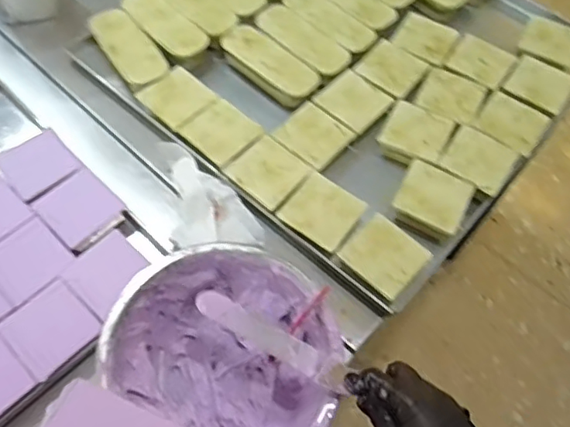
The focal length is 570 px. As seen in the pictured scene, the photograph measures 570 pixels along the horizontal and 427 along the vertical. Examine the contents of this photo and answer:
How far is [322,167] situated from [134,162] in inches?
9.86

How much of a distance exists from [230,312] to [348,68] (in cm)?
42.8

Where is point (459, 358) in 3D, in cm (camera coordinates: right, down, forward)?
(40.6, 33.9, 135.1)

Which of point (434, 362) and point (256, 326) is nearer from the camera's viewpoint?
point (256, 326)

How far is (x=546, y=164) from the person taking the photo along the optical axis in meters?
1.615

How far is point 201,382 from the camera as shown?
0.607 metres

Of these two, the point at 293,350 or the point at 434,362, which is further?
the point at 434,362

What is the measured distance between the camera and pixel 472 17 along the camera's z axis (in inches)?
36.36

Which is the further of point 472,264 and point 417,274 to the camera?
point 472,264

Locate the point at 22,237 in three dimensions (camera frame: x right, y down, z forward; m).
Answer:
(-0.307, 0.028, 0.651)

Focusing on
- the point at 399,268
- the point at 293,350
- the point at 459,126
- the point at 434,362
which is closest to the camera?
the point at 293,350

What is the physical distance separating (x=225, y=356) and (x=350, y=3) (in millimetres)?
563

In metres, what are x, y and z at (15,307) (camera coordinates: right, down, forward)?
(-0.294, 0.103, 0.610)

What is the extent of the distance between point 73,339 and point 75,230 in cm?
13.4

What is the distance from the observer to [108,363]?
0.540 m

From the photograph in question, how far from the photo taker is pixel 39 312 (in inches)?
24.04

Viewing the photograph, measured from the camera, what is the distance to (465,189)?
0.727m

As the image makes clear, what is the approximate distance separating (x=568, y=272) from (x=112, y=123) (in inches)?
48.24

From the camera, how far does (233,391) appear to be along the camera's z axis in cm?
59.0

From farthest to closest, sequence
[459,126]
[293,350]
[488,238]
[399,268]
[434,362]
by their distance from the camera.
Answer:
1. [488,238]
2. [434,362]
3. [459,126]
4. [399,268]
5. [293,350]

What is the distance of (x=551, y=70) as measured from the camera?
81.0 centimetres

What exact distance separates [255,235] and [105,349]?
0.232 metres

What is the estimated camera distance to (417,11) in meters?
0.899
